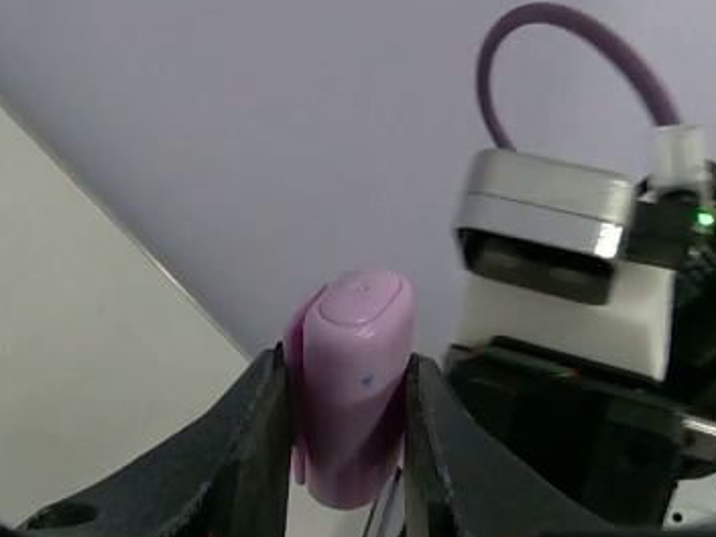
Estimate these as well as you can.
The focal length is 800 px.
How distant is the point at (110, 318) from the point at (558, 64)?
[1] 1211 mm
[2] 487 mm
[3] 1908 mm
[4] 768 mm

2

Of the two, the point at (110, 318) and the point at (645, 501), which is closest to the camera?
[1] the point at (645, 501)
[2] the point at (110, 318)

1

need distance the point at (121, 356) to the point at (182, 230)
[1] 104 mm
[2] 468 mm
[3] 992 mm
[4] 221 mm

4

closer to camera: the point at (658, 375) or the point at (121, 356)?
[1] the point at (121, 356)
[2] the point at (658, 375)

2

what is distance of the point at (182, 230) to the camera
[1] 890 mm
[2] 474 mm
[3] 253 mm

1

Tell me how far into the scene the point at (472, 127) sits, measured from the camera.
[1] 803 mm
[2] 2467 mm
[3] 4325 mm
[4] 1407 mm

1

